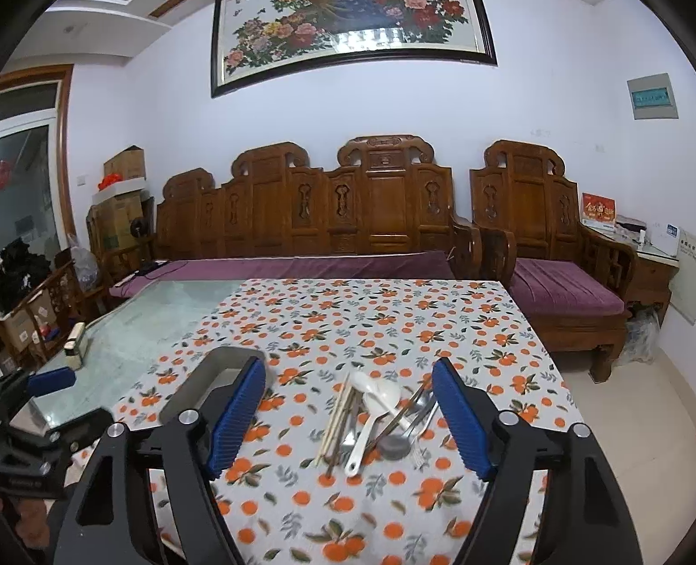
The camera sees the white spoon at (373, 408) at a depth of thirty-eight centimetres.
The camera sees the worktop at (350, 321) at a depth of sixty-four centimetres.
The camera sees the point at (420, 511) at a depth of twenty-three centimetres.
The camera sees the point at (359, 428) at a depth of thirty-six centimetres.
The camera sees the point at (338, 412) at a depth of thirty-nine centimetres.
